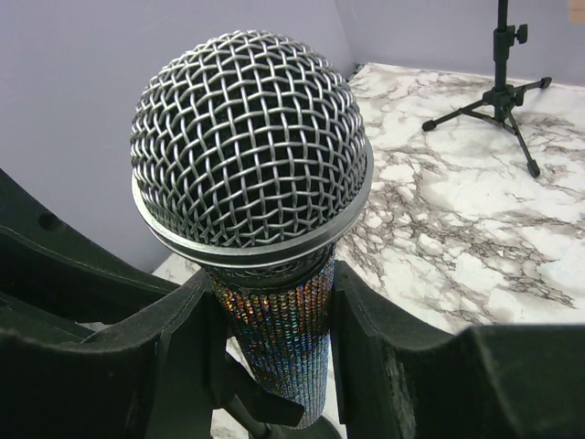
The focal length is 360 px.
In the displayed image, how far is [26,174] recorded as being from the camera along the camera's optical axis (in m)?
0.53

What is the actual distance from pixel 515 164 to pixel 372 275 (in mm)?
257

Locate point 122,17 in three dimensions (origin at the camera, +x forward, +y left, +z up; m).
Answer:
(0.528, 0.256, 0.303)

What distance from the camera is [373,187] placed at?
579mm

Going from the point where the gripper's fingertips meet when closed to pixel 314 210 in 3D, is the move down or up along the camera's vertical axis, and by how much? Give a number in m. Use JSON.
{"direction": "up", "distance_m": 0.022}

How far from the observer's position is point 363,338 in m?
0.08

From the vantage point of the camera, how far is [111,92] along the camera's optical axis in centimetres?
55.5

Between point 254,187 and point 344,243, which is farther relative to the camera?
point 344,243

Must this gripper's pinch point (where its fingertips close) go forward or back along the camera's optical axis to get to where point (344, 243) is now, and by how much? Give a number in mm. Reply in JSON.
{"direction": "forward", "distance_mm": 387}

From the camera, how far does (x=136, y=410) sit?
61 millimetres

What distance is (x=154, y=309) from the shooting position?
9.1cm

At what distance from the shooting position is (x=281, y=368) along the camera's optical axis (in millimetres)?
131

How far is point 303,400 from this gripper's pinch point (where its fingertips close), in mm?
65

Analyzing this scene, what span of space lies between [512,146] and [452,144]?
8.4 cm

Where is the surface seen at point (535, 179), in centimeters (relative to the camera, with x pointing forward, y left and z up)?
(47.4, -32.0, 5.6)

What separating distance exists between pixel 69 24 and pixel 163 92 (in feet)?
1.86

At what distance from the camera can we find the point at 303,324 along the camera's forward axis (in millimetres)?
110

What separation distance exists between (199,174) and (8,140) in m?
0.59

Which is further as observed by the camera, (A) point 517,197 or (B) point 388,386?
(A) point 517,197

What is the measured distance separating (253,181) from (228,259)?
1.7 cm

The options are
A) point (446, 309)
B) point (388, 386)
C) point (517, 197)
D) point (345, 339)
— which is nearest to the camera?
point (388, 386)

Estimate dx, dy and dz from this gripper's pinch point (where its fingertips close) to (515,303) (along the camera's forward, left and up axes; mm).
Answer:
(245, -251, -71)

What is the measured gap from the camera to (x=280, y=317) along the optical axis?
0.10 meters

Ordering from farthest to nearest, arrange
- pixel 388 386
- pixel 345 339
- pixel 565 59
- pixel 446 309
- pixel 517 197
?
1. pixel 565 59
2. pixel 517 197
3. pixel 446 309
4. pixel 345 339
5. pixel 388 386

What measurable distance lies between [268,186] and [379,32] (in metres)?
0.79

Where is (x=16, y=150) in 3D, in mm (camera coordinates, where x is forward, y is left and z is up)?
(508, 398, 102)

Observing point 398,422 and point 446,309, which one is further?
point 446,309
